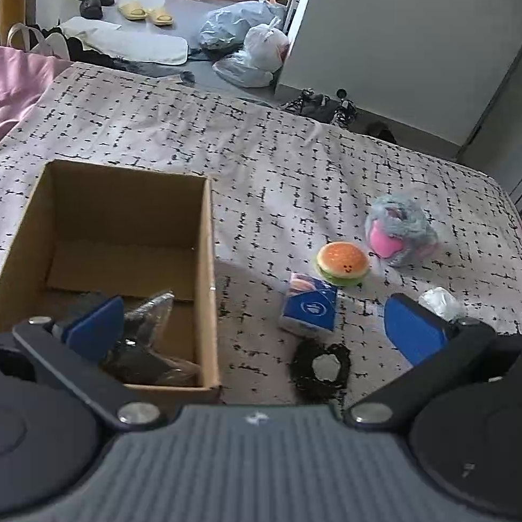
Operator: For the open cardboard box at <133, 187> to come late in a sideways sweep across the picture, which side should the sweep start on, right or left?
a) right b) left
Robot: a)
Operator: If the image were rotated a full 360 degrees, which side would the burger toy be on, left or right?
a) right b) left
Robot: a)
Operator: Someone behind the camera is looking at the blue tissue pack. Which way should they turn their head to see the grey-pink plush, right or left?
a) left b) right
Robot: b)
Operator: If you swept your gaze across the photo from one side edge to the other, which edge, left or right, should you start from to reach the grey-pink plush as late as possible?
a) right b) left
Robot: b)
